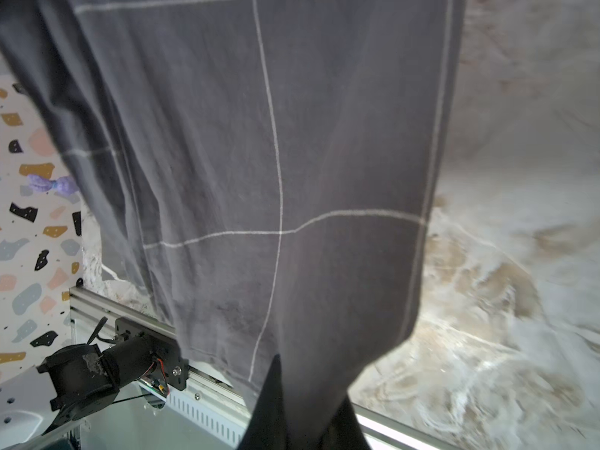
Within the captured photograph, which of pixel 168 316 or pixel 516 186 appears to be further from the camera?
pixel 516 186

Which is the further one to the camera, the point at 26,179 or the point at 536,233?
the point at 26,179

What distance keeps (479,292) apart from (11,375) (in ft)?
2.825

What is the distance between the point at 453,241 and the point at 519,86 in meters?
0.127

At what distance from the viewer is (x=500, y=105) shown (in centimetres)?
20.7

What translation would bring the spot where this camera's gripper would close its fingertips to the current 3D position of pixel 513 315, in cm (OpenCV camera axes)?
(18.0, 2.2, 11.7)

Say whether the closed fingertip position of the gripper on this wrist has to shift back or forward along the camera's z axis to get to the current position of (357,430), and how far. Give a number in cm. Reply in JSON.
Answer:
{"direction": "back", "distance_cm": 3.4}

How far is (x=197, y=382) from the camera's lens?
41.0 centimetres

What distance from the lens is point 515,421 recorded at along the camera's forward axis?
216mm

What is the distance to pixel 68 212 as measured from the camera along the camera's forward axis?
59.3 cm

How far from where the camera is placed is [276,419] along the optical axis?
65mm

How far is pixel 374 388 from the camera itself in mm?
274

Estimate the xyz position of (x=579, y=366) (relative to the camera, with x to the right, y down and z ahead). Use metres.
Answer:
(0.220, 0.104, 0.195)

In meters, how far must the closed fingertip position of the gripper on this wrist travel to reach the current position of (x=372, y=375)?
0.220

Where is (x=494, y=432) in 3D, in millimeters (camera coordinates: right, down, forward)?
(175, 174, 224)

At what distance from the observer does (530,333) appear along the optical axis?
208 mm

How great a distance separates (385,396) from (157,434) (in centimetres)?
44.8

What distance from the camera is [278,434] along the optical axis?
6.2cm

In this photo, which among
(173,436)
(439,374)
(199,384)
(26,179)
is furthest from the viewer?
(26,179)

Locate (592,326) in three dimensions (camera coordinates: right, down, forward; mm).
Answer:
(225, 73, 190)

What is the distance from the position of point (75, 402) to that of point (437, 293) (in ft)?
1.550

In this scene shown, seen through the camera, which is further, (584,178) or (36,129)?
(36,129)

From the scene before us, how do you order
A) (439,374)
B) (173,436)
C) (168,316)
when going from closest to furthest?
(168,316) → (439,374) → (173,436)

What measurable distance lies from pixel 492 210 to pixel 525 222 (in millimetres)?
24

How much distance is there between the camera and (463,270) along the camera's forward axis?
0.748 feet

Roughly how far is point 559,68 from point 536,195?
0.296ft

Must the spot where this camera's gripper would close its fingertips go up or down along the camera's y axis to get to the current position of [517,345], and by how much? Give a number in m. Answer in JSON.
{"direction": "down", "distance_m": 0.046}
